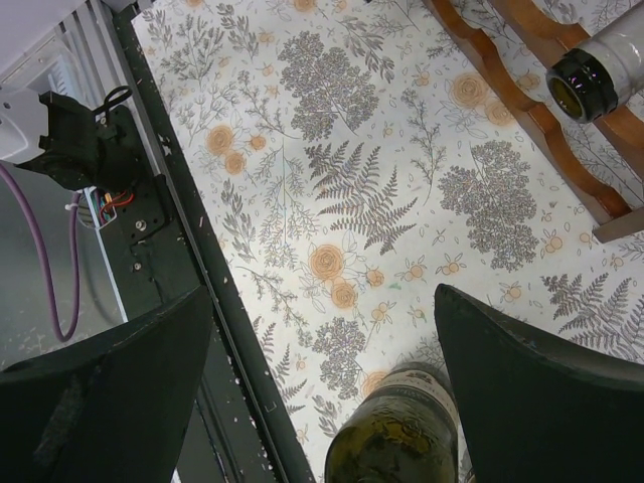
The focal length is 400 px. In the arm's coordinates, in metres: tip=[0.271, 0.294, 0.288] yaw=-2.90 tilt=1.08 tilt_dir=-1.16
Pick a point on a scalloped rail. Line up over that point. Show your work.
Scalloped rail: pixel (605, 203)
Going straight down, the gripper lands at: (406, 309)
Gap right in the image ~ 0.173 m
Gap up in the image ~ 0.083 m
Image right, in the arm's axes = (cos(yaw), sin(yaw)) = (cos(-2.90), sin(-2.90)) = (-0.971, -0.239)
Image up, in the arm's axes = (-sin(yaw), cos(yaw)) = (0.239, -0.971)
Move = gap right * image right + gap up * image up = 0.173 * (-0.971, -0.239) + 0.083 * (0.239, -0.971) = (-0.148, -0.122) m
Target = tip + move = (0.271, 0.294) + (-0.148, -0.122) = (0.123, 0.172) m
Length of the move = sqrt((-0.148)**2 + (-0.122)**2) = 0.192 m
Lined up before moving (within 0.02 m)? 0.192 >= 0.02, so no
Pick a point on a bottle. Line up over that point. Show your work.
Bottle: pixel (598, 75)
Going straight down, the gripper lands at: (406, 309)
Gap right in the image ~ 0.102 m
Gap up in the image ~ 0.077 m
Image right, in the arm's axes = (cos(yaw), sin(yaw)) = (cos(-2.90), sin(-2.90)) = (-0.971, -0.239)
Image up, in the arm's axes = (-sin(yaw), cos(yaw)) = (0.239, -0.971)
Move = gap right * image right + gap up * image up = 0.102 * (-0.971, -0.239) + 0.077 * (0.239, -0.971) = (-0.081, -0.099) m
Target = tip + move = (0.271, 0.294) + (-0.081, -0.099) = (0.190, 0.195) m
Length of the move = sqrt((-0.081)**2 + (-0.099)**2) = 0.128 m
Lined up before moving (within 0.02 m)? 0.128 >= 0.02, so no
